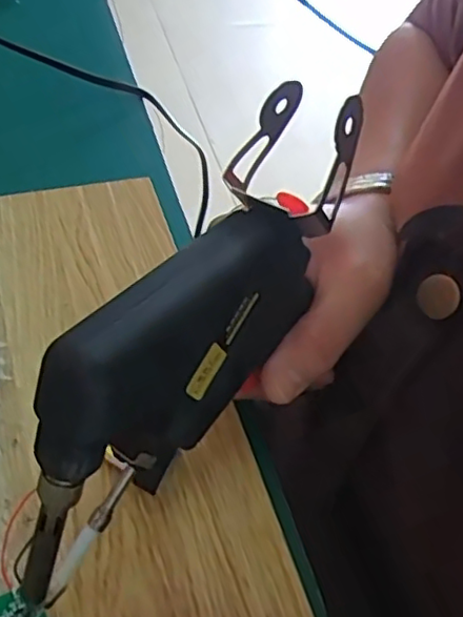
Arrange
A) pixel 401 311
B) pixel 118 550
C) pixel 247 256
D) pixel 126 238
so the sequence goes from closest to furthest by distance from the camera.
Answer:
pixel 247 256, pixel 118 550, pixel 401 311, pixel 126 238

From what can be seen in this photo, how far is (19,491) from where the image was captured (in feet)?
0.825

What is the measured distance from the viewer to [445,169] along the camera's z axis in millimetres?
265

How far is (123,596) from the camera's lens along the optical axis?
23.8cm

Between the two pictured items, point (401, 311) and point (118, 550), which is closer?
point (118, 550)

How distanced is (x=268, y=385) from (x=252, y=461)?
0.125 feet

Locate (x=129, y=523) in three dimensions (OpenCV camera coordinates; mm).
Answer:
(-38, 79, 250)

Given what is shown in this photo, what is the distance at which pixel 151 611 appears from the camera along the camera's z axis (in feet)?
0.778

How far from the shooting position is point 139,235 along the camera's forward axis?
1.086 feet

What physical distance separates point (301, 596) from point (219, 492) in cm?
4.4

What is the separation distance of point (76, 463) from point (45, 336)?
4.68 inches

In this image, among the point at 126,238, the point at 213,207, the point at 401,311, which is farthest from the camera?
the point at 213,207

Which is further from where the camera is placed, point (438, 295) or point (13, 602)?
point (438, 295)

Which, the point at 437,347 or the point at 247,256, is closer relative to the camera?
the point at 247,256

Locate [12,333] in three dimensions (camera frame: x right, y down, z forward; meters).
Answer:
(-0.097, 0.011, 0.285)

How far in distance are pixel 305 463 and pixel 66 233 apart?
156 millimetres

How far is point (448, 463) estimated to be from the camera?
0.255m

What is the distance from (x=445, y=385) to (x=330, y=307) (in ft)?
0.160

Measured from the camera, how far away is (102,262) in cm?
31.5

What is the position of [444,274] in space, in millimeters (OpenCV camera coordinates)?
(77, -13, 256)

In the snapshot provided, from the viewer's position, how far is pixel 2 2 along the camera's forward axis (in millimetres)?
455

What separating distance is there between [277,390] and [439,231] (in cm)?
8.5

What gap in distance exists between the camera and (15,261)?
307mm
